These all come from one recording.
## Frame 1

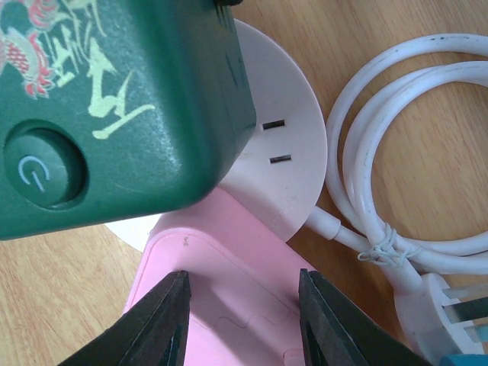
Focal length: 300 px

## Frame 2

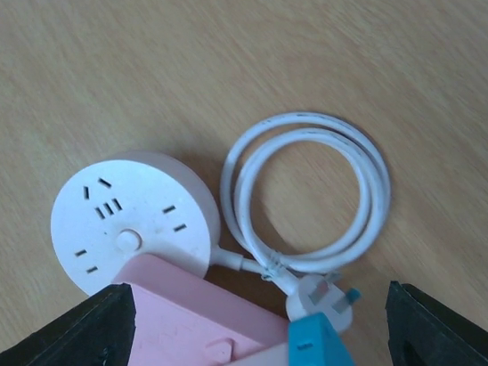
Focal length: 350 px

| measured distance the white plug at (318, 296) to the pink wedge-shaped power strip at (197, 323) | 6.8cm. |
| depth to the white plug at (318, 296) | 19.7cm. |
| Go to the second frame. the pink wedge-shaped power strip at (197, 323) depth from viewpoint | 18.8cm. |
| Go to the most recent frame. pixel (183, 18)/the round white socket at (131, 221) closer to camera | The round white socket at (131, 221). |
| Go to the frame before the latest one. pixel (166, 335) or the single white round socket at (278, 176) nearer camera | Pixel (166, 335). |
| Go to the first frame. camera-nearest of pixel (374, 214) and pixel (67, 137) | Pixel (67, 137). |
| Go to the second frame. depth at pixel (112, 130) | 26.5cm. |
